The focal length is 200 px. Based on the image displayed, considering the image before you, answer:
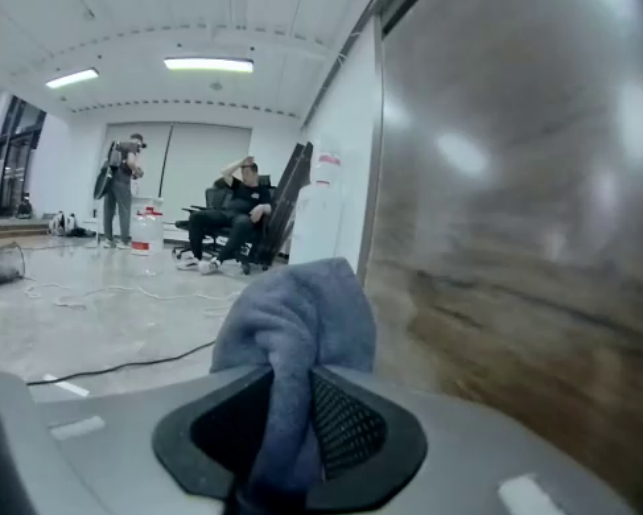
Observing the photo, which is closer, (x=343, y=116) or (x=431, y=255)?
(x=431, y=255)

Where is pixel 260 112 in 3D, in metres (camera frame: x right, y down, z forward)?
(-1.046, -2.677, 3.106)

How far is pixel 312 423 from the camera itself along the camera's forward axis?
9.1 centimetres

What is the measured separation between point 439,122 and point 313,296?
0.476ft

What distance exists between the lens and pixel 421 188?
13.3cm

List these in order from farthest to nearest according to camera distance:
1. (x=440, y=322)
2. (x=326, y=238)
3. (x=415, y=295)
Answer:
(x=326, y=238), (x=415, y=295), (x=440, y=322)

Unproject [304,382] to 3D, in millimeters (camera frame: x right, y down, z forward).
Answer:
(-8, 66, 93)

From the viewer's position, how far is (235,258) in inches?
69.87

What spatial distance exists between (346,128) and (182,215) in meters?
2.974

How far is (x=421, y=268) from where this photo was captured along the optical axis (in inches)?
4.99

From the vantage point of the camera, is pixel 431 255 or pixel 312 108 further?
pixel 312 108

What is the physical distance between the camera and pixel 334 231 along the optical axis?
1477 mm

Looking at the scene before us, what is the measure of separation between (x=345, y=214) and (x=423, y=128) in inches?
54.46

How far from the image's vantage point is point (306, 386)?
9.3cm

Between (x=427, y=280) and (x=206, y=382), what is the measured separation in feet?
0.442

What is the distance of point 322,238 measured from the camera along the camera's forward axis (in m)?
1.455

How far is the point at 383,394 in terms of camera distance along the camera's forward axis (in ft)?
0.226

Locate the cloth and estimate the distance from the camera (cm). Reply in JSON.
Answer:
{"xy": [297, 320], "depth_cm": 10.5}
